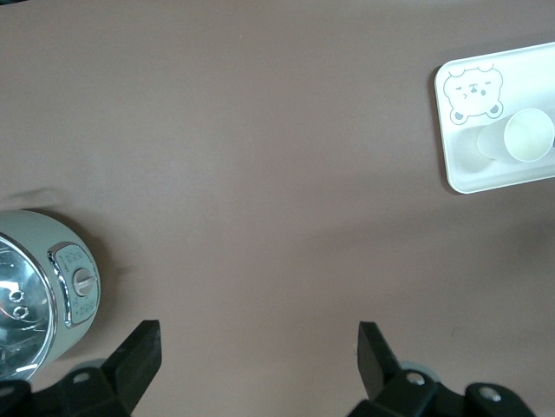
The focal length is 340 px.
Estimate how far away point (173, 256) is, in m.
0.571
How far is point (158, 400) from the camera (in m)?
0.594
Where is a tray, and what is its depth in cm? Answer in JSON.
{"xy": [480, 90], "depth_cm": 56.1}
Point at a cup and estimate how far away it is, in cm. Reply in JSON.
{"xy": [523, 136], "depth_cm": 51.6}
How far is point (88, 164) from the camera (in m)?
0.551
